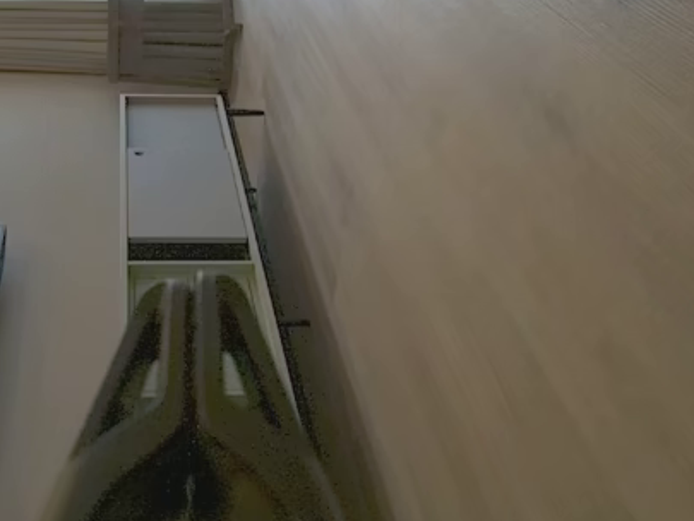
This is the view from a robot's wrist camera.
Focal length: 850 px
[request] How much distance separates the camera from the spot at pixel column 343, row 259? Roughly is fine. Tell me briefly.
[reply] Approximately 7 feet.
[request] Camera-wise, the spot at pixel column 89, row 192 or the spot at pixel column 544, row 112, which is closer? Answer in a sentence.
[reply] The spot at pixel column 544, row 112 is nearer the lens.
[request] Is the camera closer to the spot at pixel column 26, row 432 than to the spot at pixel column 528, row 432? Yes or no?
[reply] No
[request] Which of the spot at pixel column 105, row 215 or the spot at pixel column 501, row 38 is the shorter distance from the camera? Answer in a sentence.
[reply] It's the spot at pixel column 501, row 38.
[request] Estimate how far the spot at pixel column 343, row 259 lies from the spot at pixel column 528, row 432 in the physical scene. Roughly is fine. Tell me briefly.
[reply] approx 3 feet
[request] how far apart the spot at pixel column 105, row 215 and the spot at pixel column 501, row 38
Roughly is fine. Tell me briefly.
[reply] 6 feet or so.
